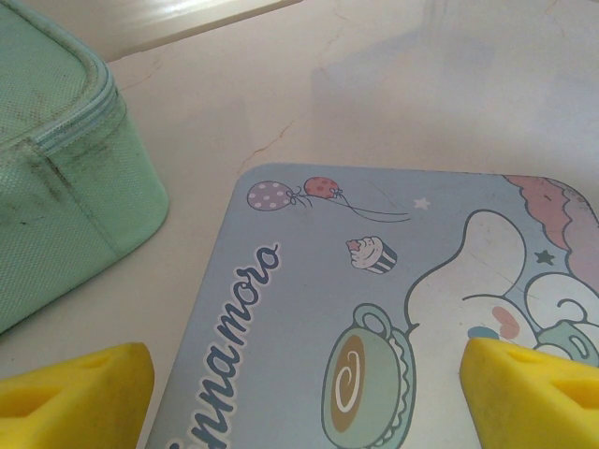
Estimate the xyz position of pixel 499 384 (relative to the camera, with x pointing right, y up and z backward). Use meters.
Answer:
(0.042, -0.034, -0.077)

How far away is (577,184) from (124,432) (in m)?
0.274

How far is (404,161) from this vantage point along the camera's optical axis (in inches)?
10.09

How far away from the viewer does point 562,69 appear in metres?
0.324

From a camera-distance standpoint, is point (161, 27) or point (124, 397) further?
point (161, 27)

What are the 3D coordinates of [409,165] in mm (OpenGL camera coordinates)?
(76, 41, -254)

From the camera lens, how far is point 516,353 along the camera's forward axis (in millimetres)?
83

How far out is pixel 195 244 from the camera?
21.9cm

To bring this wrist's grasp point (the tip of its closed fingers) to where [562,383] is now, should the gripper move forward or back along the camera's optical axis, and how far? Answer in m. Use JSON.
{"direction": "back", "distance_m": 0.024}

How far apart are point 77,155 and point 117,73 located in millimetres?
246

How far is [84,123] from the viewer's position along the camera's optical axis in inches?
6.59

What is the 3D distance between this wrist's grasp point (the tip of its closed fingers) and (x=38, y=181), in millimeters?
145

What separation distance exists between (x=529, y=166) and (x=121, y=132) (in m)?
0.254

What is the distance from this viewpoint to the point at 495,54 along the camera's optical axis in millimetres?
348

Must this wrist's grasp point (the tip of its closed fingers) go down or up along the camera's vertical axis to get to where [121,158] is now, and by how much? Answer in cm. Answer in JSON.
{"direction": "up", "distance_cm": 6.8}

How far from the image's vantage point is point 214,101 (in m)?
0.321

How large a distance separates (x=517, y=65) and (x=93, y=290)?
384mm

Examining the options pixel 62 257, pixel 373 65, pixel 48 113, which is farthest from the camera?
pixel 373 65

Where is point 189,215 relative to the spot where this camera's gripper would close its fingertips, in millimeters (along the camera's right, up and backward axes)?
(-72, 40, -141)

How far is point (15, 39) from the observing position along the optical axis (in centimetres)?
20.2

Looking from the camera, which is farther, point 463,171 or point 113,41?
point 113,41

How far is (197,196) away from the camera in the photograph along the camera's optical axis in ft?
0.807

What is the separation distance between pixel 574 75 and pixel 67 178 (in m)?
0.390

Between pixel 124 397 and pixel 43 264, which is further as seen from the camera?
pixel 43 264

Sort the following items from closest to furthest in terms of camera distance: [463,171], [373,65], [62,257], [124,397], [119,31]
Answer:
[124,397], [62,257], [463,171], [373,65], [119,31]

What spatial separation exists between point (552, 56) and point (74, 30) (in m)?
0.479

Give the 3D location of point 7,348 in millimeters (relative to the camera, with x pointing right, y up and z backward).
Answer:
(-147, -63, -183)
